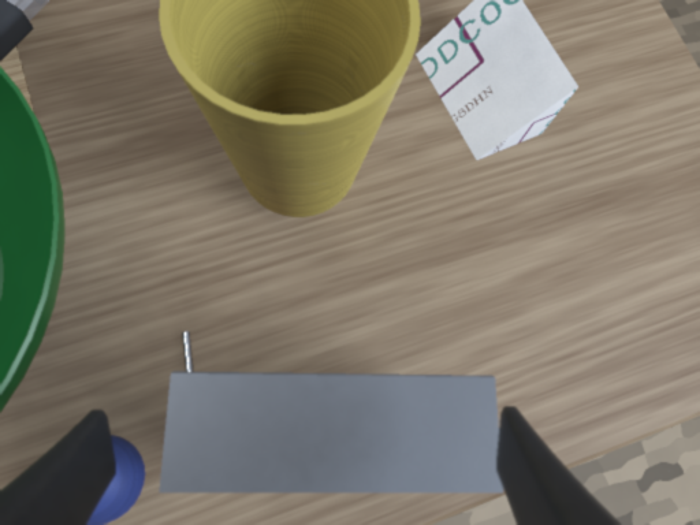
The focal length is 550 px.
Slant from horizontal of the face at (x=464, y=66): 46 degrees
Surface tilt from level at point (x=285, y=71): 83 degrees
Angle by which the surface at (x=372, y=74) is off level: 83 degrees
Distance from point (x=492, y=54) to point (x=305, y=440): 0.197 meters
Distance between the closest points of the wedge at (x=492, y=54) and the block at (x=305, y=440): 0.112 meters
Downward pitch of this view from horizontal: 73 degrees
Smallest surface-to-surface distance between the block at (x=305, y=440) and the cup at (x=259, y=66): 0.067 meters
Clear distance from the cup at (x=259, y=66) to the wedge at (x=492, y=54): 0.052 meters
